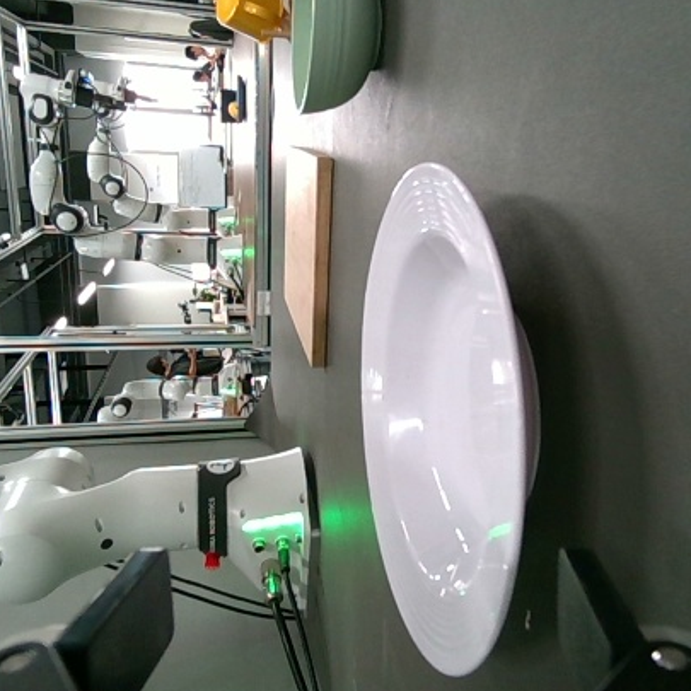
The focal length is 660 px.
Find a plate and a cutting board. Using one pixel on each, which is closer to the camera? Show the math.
Plate: at (449, 401), depth ≈ 33.7 cm
Cutting board: at (309, 171), depth ≈ 75.2 cm
Depths: 33.7 < 75.2
Closer: plate
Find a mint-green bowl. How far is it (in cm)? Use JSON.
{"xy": [335, 2], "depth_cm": 45.3}
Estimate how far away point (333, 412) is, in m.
0.716
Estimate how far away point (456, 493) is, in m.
0.316
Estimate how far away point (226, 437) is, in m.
1.487
